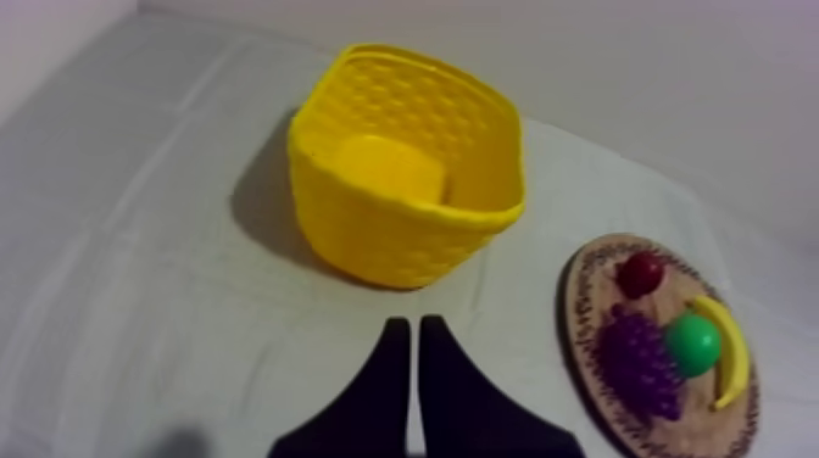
Prompt: Width across the basket, please. Round it. Write numbers in words.
Response: seven inches

Prompt: In terms of distance to the camera, which is greater: the pear or the basket?
Response: the pear

Prompt: Based on this photo, what's the distance between the pear @ (692, 344) and the basket @ (390, 238)? Round it. Write numbers in words.
Response: thirteen inches

